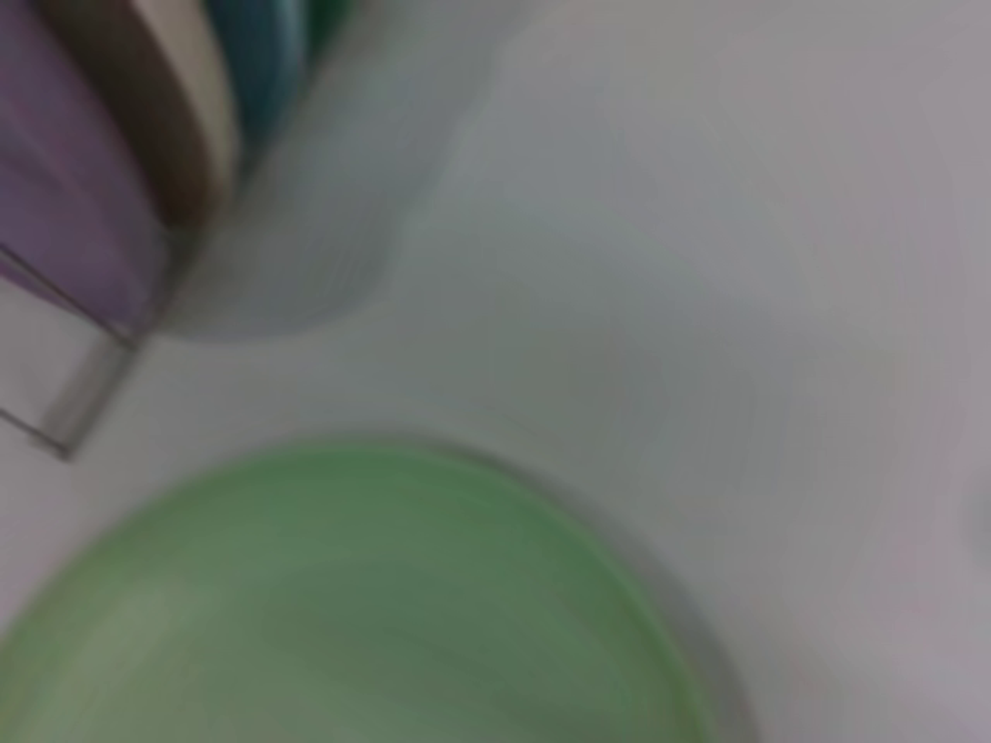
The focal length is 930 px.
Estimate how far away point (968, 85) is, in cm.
27.3
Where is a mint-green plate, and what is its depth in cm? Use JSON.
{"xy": [342, 606], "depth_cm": 24.0}
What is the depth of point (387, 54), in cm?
32.5
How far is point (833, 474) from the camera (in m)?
0.234
